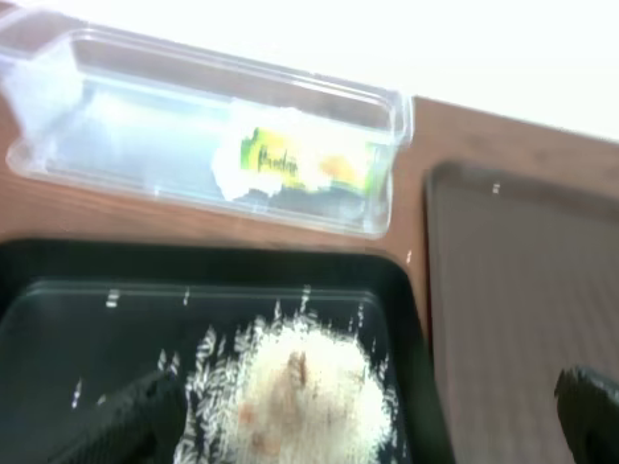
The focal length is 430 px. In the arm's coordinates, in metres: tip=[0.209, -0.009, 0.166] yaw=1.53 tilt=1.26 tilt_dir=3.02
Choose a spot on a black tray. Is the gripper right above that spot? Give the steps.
Black tray: at (37, 337)
Where the gripper would land: below the image
Error right in the image ≈ -0.166 m
Error up in the image ≈ 0.101 m
Image right, in the arm's axes = (cos(yaw), sin(yaw)) = (cos(1.53), sin(1.53)) = (0.041, 0.999)
Image up, in the arm's axes = (-sin(yaw), cos(yaw)) = (-0.999, 0.041)
Move = error right × image right + error up × image up = -0.166 × (0.041, 0.999) + 0.101 × (-0.999, 0.041) = (-0.108, -0.162) m
Goal = tip + move = (0.209, -0.009) + (-0.108, -0.162) = (0.101, -0.171) m
Distance to move = √((-0.108)² + (-0.162)²) = 0.195 m
Lined up (within 0.02 m)? 0.195 ≥ 0.02, so no
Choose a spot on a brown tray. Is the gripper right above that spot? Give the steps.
Brown tray: at (569, 286)
Where the gripper would land: below the image
Error right in the image ≈ 0.241 m
Error up in the image ≈ 0.212 m
Image right, in the arm's axes = (cos(yaw), sin(yaw)) = (cos(1.53), sin(1.53)) = (0.041, 0.999)
Image up, in the arm's axes = (-sin(yaw), cos(yaw)) = (-0.999, 0.041)
Move = error right × image right + error up × image up = 0.241 × (0.041, 0.999) + 0.212 × (-0.999, 0.041) = (-0.202, 0.249) m
Goal = tip + move = (0.209, -0.009) + (-0.202, 0.249) = (0.007, 0.240) m
Distance to move = √((-0.202)² + 0.249²) = 0.321 m
Lined up (within 0.02 m)? 0.321 ≥ 0.02, so no
